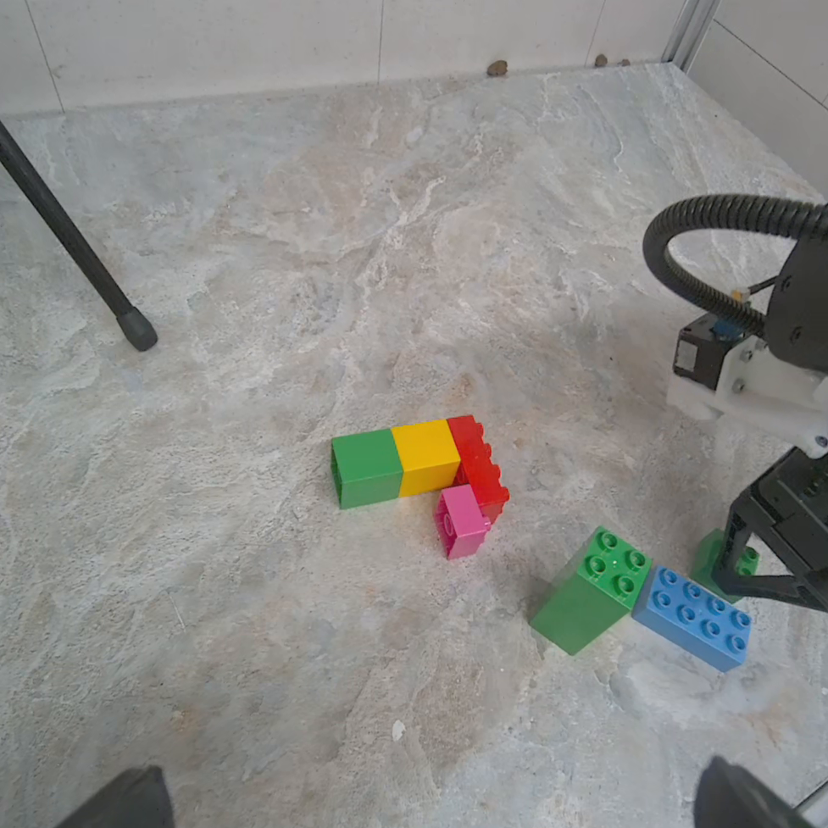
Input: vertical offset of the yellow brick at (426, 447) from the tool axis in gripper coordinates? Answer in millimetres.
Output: Down 63 millimetres.
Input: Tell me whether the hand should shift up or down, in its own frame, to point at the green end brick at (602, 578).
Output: Down.
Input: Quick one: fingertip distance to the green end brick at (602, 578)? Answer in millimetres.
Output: 199 millimetres.
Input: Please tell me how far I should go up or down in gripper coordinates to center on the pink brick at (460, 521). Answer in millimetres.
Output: Down 90 millimetres.
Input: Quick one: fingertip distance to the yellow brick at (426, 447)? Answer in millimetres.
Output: 266 millimetres.
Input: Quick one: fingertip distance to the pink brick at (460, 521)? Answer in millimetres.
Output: 238 millimetres.
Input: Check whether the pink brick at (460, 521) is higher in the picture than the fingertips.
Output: Yes.
